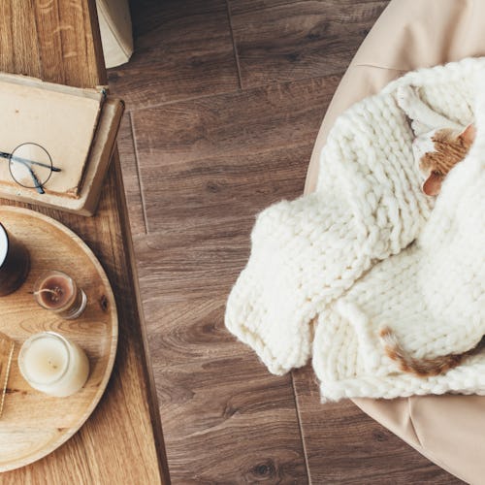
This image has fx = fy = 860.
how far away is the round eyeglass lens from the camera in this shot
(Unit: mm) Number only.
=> 909
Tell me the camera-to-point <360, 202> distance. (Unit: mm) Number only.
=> 923
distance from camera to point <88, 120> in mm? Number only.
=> 924
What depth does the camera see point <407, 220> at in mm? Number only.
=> 936
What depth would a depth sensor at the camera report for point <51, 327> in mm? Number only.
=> 925
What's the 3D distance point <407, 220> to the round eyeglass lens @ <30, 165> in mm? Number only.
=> 409
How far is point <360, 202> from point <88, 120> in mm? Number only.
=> 305
